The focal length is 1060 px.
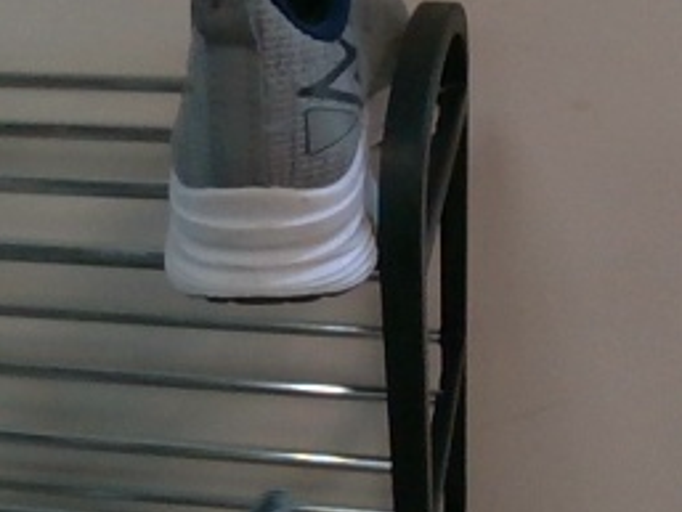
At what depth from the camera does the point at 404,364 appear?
1.412 feet

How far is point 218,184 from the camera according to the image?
0.364 metres

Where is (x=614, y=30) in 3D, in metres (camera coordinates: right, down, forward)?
(0.142, -0.117, 0.542)

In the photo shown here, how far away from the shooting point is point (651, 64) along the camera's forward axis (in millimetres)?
549

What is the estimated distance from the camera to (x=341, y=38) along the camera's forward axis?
381 mm

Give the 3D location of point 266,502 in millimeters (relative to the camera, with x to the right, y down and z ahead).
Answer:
(-7, 23, 97)

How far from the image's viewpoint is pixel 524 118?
0.572 meters

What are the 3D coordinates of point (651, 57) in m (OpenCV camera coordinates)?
(0.163, -0.104, 0.547)

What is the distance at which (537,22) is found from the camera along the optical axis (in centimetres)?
54.4

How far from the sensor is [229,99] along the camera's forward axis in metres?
0.350

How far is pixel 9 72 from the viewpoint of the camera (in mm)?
608

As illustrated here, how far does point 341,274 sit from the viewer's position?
38.0 centimetres
